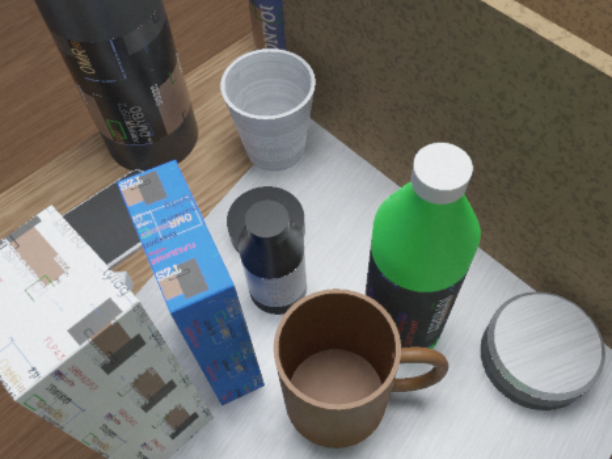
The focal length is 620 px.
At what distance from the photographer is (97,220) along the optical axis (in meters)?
0.549

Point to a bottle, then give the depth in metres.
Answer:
(273,257), 0.434 metres

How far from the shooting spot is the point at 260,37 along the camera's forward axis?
0.638 meters

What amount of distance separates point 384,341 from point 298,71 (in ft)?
0.842

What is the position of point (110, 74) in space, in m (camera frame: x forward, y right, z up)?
(0.479, -0.148, 0.117)

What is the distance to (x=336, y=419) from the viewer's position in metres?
0.375

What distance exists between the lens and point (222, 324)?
0.354m

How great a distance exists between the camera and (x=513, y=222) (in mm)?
473

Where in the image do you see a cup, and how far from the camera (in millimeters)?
[266,95], 576 millimeters

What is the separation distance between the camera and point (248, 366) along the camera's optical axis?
0.425 m

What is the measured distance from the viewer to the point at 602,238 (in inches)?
16.17

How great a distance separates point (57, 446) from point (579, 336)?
1060 mm

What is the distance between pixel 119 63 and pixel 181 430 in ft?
0.895

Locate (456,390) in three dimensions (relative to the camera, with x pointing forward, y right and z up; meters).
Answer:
(0.467, 0.115, -0.123)

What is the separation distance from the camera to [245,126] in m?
0.521

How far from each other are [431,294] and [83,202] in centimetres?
33.7

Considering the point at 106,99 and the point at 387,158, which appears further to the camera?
the point at 387,158

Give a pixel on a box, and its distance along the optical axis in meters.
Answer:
(75, 345), 0.273 meters
